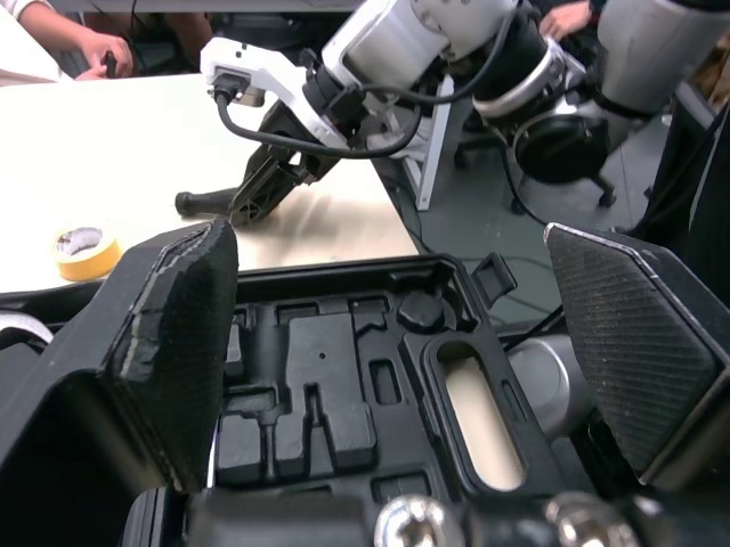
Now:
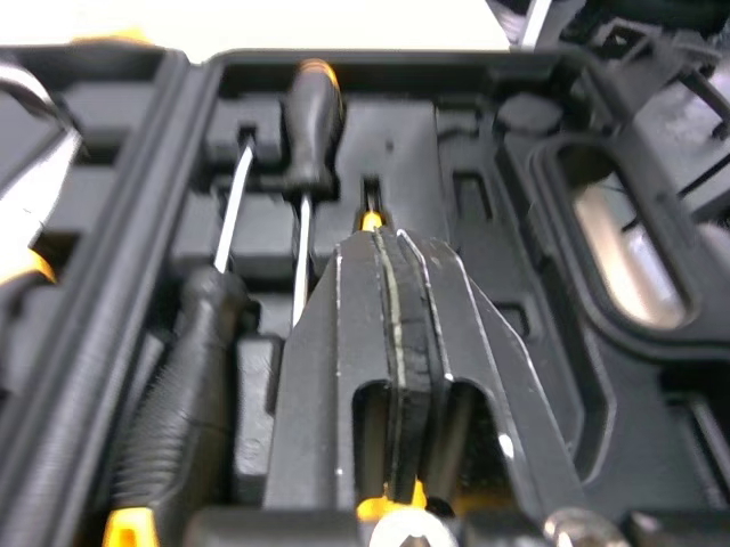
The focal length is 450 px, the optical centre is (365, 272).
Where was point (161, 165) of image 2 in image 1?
hidden
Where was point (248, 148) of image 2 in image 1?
hidden
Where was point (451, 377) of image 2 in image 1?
out of view
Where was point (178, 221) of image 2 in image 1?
hidden
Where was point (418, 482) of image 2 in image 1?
out of view
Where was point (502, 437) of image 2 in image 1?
out of view
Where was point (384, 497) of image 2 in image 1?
out of view
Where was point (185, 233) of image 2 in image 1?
hidden
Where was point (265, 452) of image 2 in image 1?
out of view
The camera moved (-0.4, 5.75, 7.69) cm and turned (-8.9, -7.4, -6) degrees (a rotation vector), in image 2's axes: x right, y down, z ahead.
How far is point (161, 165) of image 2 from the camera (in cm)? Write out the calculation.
Same point in image 1: hidden, so can't triangulate
Estimated depth ~ 16.6 cm
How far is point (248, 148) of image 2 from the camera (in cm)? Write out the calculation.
Same point in image 1: hidden, so can't triangulate
Estimated depth ~ 18.7 cm
